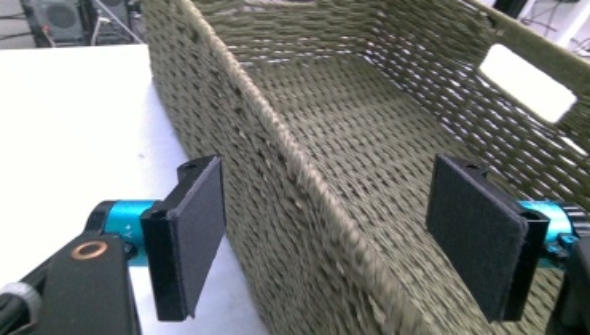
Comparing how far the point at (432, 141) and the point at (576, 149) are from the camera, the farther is the point at (432, 141).
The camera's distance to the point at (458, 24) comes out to 12.6 inches.
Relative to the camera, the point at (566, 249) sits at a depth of 2.9 inches.
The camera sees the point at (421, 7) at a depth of 13.7 inches.
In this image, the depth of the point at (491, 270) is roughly 3.2 inches.
